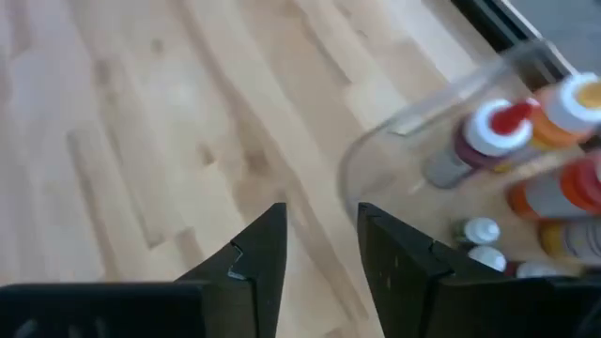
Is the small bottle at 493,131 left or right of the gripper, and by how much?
Around 9.3 centimetres to the right.
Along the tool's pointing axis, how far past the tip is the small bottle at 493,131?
6.2 centimetres along the approach axis.
